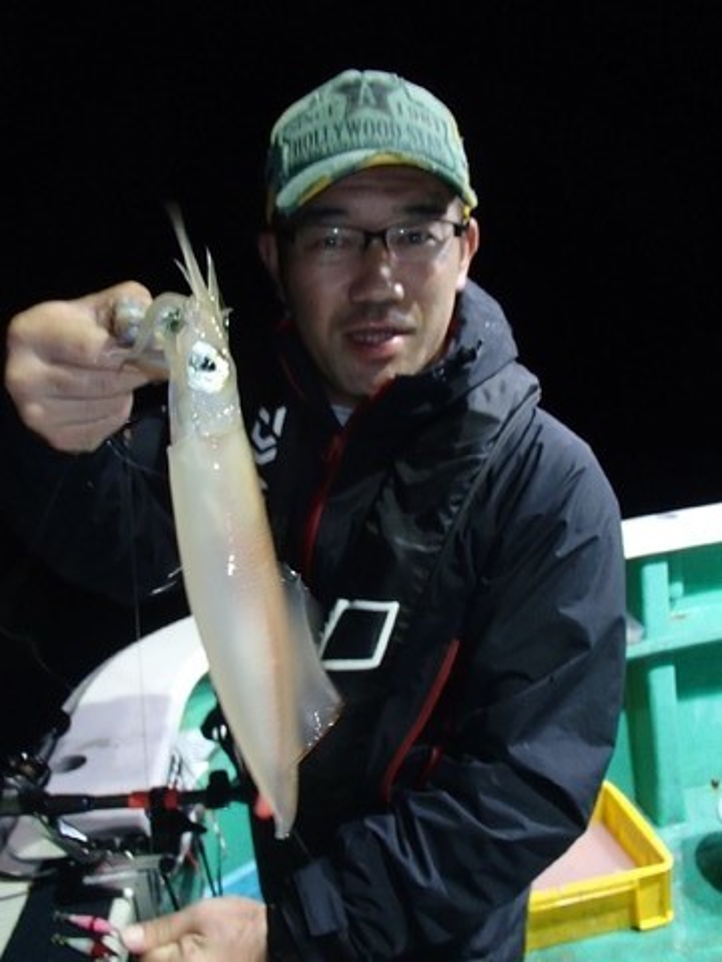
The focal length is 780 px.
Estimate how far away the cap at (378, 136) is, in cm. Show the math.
Opposite edges: (267, 157), (467, 158)
Actual size ≈ 16.7 cm
Apparent size = sqrt((467 - 267)^2 + (158 - 157)^2) = 200 px
Depth = focal length * actual size / apparent size = 780 * 16.7 / 200 = 65.1 cm
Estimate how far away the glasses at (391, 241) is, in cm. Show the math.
Opposite edges: (288, 245), (461, 236)
Actual size ≈ 14.5 cm
Apparent size = sqrt((461 - 288)^2 + (245 - 236)^2) = 173 px
Depth = focal length * actual size / apparent size = 780 * 14.5 / 173 = 65.4 cm
